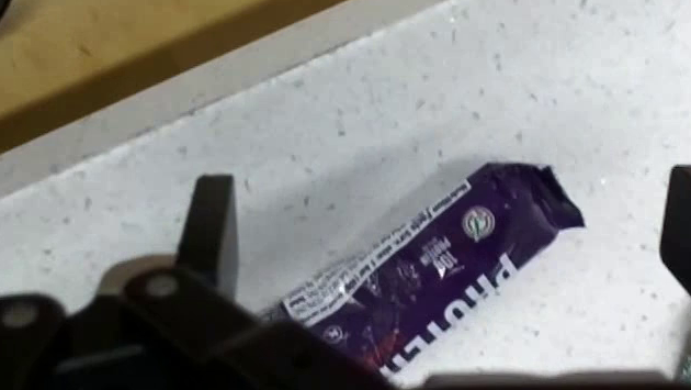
Which one's nearer, the point at (229, 81) or the point at (203, 24)? The point at (229, 81).
Which one's nearer, the point at (559, 361) or the point at (284, 221)? The point at (284, 221).
How far away from the viewer does the point at (305, 44) sit in cm? Around 23.9cm.
At what distance from the camera does the point at (366, 293) appear in cm? Around 24.6cm.
camera to the point at (275, 135) distance pls
Answer in cm. Around 23.3cm.
